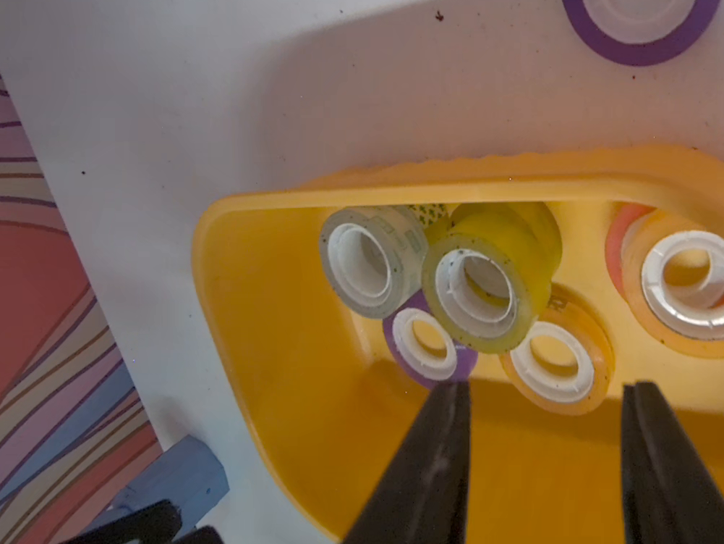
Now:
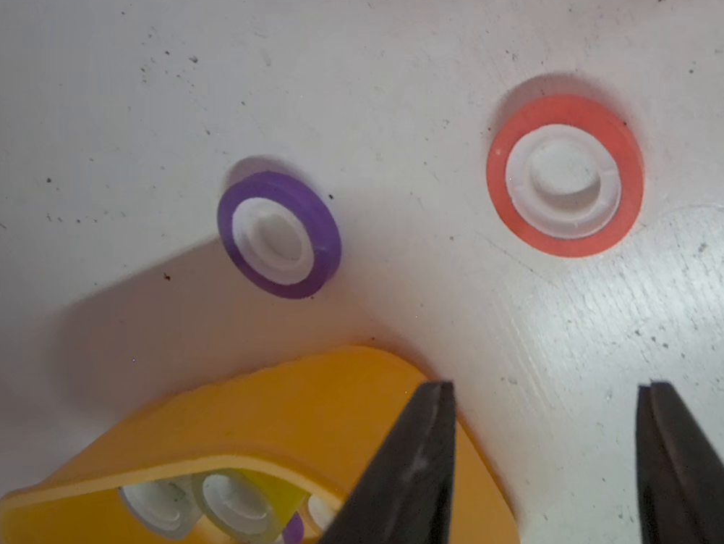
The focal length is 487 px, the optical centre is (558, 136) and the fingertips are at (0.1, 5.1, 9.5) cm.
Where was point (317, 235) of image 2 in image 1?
out of view
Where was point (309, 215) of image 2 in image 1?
out of view
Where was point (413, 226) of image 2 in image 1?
out of view
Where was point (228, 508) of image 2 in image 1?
[453, 299]
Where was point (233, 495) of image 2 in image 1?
[460, 286]
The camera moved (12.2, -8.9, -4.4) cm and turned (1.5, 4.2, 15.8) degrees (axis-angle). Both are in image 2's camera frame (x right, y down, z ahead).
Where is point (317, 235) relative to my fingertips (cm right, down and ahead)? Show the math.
Match in image 1: out of view, so can't triangulate
Estimated depth ≈ 20.0 cm
Right of the camera ≈ -9.9 cm
Down from the camera ≈ 3.8 cm
Offset = (right, down, depth) - fingertips = (-9.9, 3.8, 20.0) - (0.1, 5.1, 9.5) = (-10.0, -1.3, 10.5) cm
Is that point where the fingertips would close? no
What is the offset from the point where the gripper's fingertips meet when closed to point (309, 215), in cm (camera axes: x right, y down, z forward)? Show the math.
Match in image 1: out of view, so can't triangulate
Estimated depth ≈ 19.8 cm
Right of the camera ≈ -10.1 cm
Down from the camera ≈ 3.0 cm
Offset = (right, down, depth) - fingertips = (-10.1, 3.0, 19.8) - (0.1, 5.1, 9.5) = (-10.2, -2.1, 10.3) cm
Is that point where the fingertips would close? no
